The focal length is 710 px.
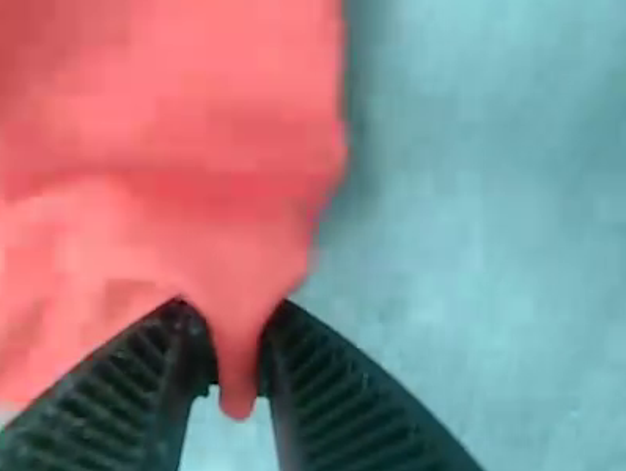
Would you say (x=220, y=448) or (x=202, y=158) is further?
(x=220, y=448)

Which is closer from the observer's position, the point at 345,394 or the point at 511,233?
the point at 345,394

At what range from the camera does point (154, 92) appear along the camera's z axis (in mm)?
149

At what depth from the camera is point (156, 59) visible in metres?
0.147

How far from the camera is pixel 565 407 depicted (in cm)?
19.4

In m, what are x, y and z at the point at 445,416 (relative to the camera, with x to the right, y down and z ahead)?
(0.035, 0.048, 0.195)

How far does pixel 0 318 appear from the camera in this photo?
0.168m

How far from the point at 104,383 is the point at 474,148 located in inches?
4.02

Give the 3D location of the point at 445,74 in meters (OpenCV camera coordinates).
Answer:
(0.030, -0.036, 0.161)

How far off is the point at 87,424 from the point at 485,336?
0.384 feet

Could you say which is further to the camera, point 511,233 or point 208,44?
point 511,233

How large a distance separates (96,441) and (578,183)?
0.126 m

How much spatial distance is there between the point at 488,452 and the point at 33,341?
123 millimetres

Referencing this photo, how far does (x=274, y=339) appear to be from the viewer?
0.124m

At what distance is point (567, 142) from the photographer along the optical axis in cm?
16.8

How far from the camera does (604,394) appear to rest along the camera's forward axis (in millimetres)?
193

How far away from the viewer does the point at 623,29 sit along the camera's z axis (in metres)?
0.158

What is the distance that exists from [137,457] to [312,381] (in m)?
0.031

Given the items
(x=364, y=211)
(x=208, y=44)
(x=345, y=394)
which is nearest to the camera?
(x=345, y=394)

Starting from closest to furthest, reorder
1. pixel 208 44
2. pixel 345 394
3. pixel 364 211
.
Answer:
pixel 345 394, pixel 208 44, pixel 364 211

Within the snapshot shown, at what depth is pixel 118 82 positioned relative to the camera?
14.9cm

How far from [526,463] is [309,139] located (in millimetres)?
113

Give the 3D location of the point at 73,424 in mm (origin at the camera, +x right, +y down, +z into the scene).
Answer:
(-32, 25, 95)
